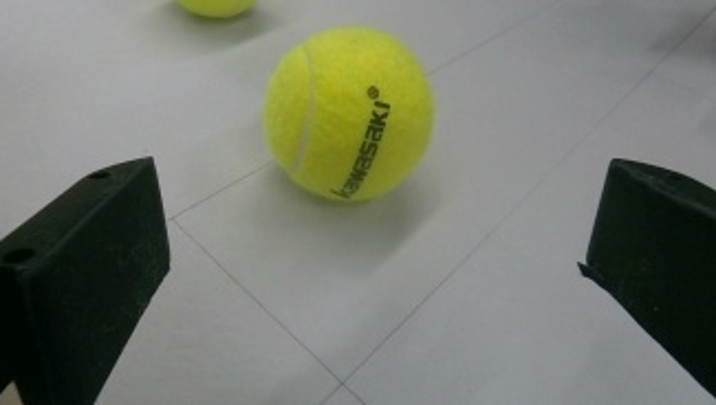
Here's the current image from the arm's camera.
The distance between the lens and the surface at (45, 148) is 18.3 cm.
The distance between the lens and the surface at (256, 170) is 19.5 cm.
The distance between the lens and the surface at (582, 115) is 27.2 cm.
The distance between the lens and the surface at (395, 155) is 17.0 cm.
